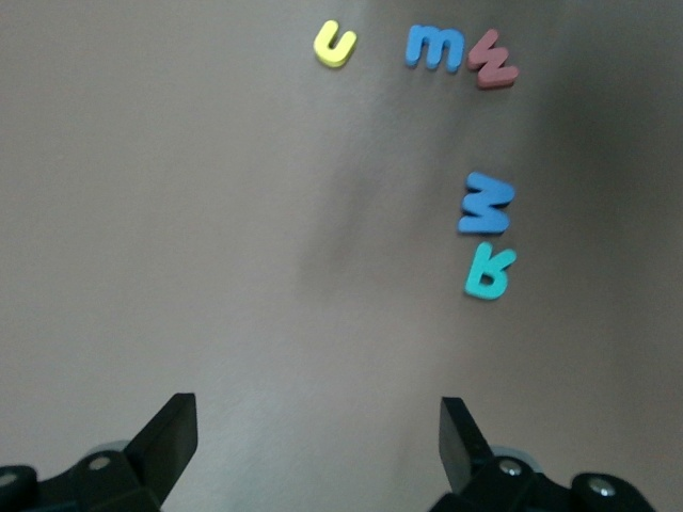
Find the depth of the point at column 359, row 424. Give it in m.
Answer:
approx. 0.280 m
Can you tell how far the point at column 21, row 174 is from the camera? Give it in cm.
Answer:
approx. 29.2 cm
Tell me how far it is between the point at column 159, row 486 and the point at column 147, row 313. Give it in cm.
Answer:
approx. 18.9 cm
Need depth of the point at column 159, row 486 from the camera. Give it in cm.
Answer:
approx. 12.1 cm
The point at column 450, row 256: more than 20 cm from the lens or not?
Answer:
yep
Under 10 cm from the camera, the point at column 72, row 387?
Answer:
nope
